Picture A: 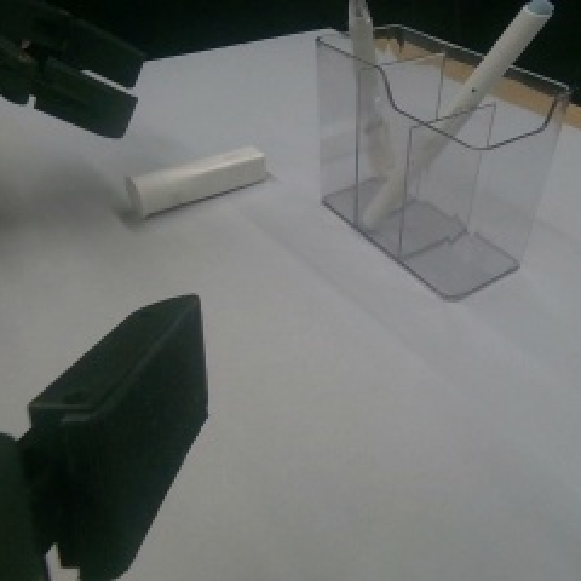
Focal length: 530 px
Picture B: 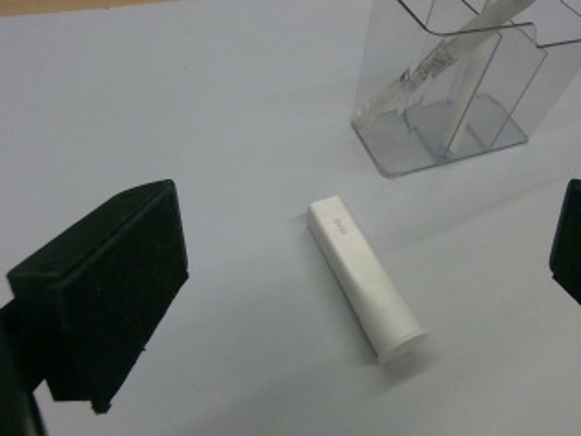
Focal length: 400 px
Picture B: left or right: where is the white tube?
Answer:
right
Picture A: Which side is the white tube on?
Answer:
left
